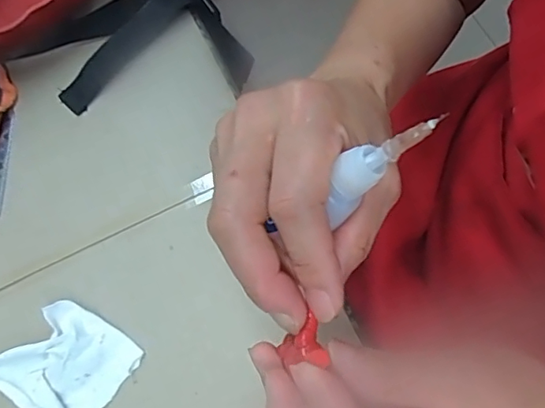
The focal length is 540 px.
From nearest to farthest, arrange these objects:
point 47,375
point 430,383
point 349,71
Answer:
point 430,383
point 349,71
point 47,375

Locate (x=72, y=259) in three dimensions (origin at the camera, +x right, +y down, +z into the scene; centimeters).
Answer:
(-13.5, 3.7, 36.9)

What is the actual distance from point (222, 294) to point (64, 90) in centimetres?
20.0

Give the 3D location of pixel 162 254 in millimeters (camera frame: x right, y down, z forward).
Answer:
(-74, 34, 366)

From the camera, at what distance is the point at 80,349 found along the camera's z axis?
0.344 metres

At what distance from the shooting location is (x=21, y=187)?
1.289 feet

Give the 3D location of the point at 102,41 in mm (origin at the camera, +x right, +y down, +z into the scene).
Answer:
(-131, -127, 423)

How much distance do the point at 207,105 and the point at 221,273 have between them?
0.126 metres

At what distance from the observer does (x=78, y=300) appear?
358mm

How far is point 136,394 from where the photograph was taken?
0.338 metres

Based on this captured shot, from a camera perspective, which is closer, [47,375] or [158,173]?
[47,375]

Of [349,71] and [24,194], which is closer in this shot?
[349,71]

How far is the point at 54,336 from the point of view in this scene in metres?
0.347

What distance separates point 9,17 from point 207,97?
0.602ft

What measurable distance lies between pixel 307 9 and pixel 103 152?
1123 mm

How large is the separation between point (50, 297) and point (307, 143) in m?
0.253

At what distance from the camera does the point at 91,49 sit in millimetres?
422

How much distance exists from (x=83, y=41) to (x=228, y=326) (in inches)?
9.70

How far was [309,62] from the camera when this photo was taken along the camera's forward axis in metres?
1.478

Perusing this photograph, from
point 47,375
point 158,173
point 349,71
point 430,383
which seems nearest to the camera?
point 430,383

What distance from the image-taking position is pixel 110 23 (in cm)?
41.6

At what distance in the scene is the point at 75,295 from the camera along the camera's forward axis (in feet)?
1.181
